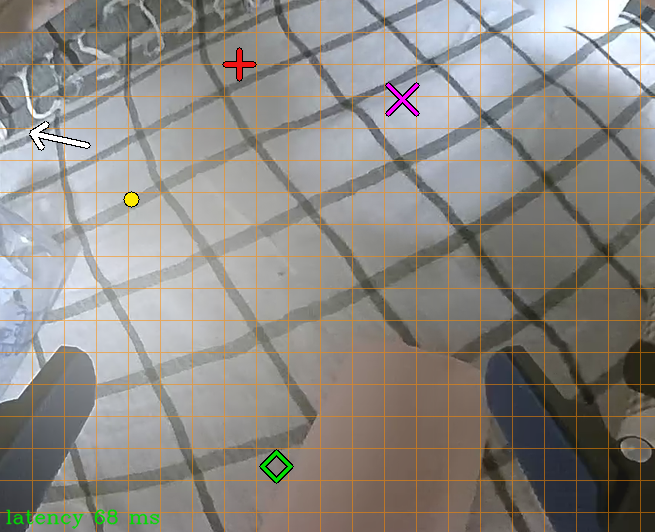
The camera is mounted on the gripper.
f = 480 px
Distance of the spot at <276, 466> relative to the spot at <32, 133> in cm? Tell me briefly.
Around 29.3 cm.
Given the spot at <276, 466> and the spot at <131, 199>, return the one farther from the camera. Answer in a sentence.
The spot at <131, 199> is the farther one.
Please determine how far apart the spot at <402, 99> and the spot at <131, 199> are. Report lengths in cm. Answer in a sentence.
That's roughly 17.4 cm.
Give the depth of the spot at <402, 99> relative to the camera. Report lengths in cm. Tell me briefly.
About 27.1 cm.
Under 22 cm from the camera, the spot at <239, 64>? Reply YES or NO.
NO.
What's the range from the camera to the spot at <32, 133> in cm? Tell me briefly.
About 30.0 cm.
